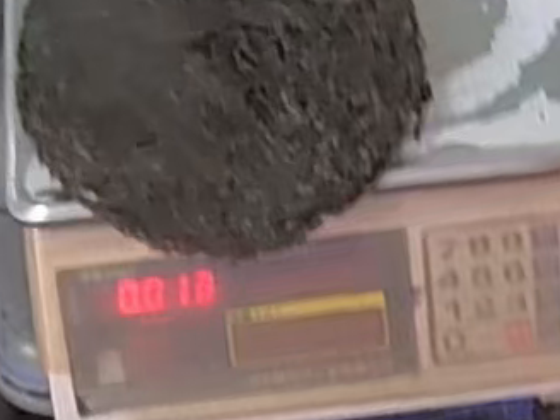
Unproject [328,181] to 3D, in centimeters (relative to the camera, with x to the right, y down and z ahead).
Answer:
(2.2, -1.3, 49.4)

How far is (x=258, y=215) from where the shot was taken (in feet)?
1.61

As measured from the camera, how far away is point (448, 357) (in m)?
0.56

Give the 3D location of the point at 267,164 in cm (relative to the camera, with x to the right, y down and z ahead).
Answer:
(-0.6, -2.2, 50.0)

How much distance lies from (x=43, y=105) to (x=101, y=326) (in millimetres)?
119

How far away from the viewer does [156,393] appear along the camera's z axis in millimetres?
549

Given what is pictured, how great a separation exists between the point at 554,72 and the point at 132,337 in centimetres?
25.5

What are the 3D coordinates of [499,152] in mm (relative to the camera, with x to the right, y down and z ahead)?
(109, -29, 529)

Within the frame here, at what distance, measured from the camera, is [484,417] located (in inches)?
25.52

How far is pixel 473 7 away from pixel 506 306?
159 mm

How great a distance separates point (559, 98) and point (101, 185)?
233 mm

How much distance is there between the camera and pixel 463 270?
21.75 inches

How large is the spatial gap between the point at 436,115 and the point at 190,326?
165mm

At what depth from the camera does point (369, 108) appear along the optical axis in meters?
0.50

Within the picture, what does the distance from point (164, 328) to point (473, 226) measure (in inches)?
6.60

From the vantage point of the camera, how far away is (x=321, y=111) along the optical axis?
1.663 ft

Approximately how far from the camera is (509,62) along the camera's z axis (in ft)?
1.79

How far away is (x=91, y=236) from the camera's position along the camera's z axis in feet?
1.75
